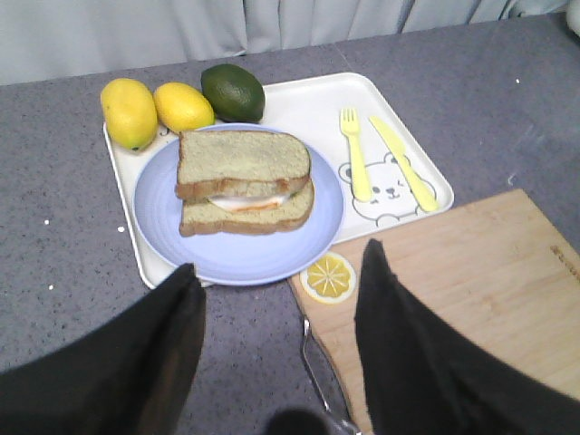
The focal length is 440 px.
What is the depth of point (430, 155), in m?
0.603
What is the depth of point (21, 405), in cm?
6.0
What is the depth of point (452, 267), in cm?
48.0
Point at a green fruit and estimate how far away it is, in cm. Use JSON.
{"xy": [234, 92], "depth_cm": 53.8}
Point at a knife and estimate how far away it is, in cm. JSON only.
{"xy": [426, 198], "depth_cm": 54.3}
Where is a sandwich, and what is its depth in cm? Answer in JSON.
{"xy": [245, 183], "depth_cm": 44.0}
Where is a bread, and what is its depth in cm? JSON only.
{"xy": [232, 163], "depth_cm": 45.9}
